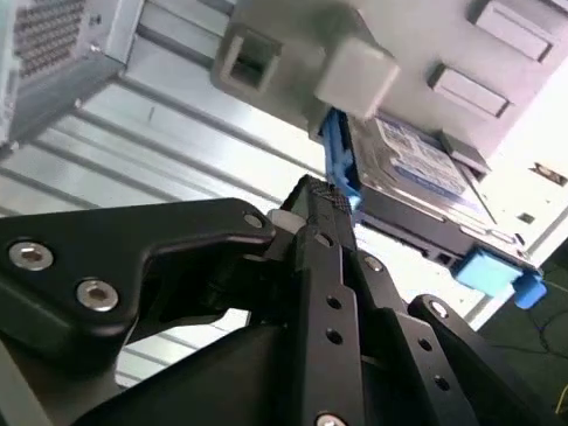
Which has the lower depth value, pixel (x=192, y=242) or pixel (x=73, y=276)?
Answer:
pixel (x=73, y=276)
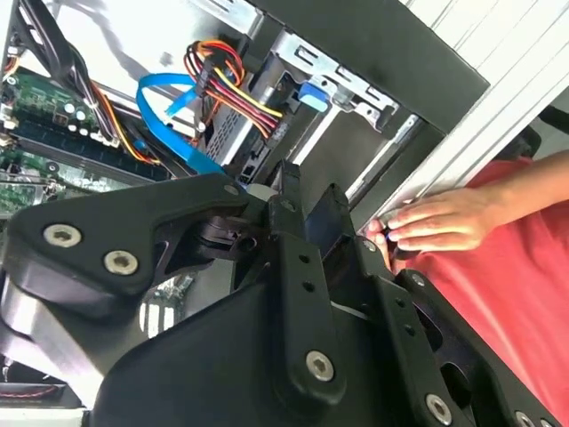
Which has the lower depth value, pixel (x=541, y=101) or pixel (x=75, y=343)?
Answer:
pixel (x=75, y=343)
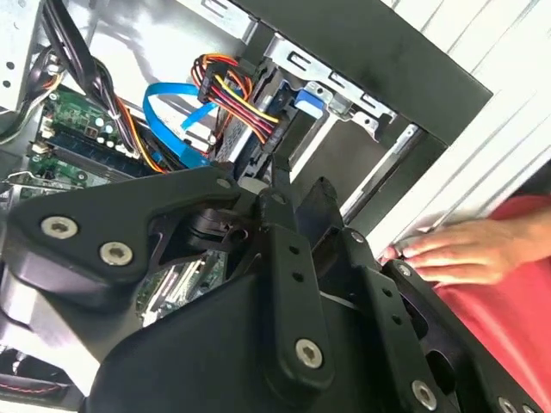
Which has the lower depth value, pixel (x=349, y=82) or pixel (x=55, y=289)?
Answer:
pixel (x=55, y=289)
